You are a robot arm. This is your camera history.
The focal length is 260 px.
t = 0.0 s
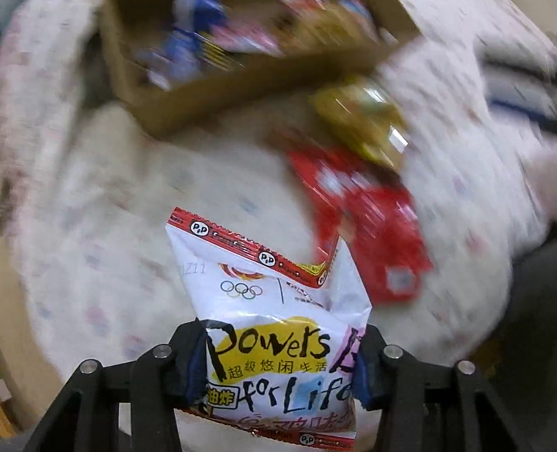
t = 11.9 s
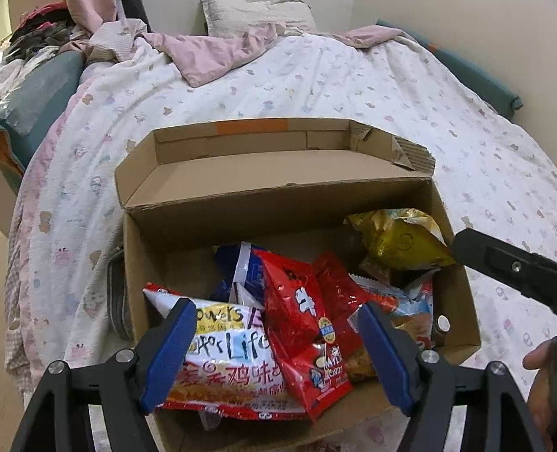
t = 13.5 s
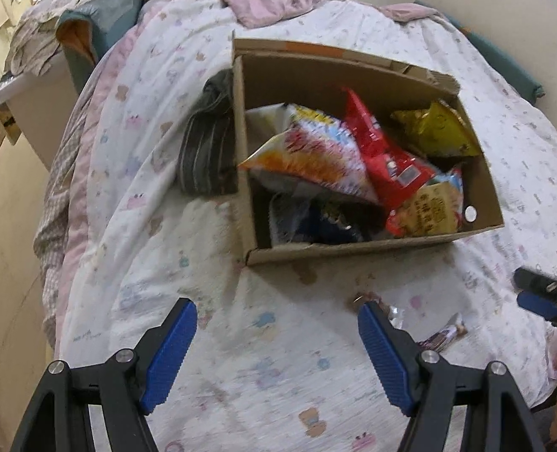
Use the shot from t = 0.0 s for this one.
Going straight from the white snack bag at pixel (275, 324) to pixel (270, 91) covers 25 cm.
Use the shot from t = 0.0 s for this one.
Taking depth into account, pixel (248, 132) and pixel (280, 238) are 11 cm apart.
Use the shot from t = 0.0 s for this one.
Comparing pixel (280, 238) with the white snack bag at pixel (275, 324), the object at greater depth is pixel (280, 238).
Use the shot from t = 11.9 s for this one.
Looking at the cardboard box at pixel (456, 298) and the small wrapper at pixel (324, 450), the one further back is the cardboard box.
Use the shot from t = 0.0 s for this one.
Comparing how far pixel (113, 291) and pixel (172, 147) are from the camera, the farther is pixel (172, 147).
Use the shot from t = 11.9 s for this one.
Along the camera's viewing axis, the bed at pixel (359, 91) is 59 cm out.
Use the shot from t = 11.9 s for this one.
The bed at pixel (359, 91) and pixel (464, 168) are 33 cm apart.
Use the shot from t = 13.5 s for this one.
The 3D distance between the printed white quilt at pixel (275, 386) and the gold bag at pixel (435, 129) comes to 30 cm.
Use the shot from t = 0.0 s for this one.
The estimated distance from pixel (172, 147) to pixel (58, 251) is 16 cm.
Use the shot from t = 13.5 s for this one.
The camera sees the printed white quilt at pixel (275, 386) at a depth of 19 cm.
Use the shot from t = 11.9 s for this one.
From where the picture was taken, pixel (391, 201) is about 26 cm away.
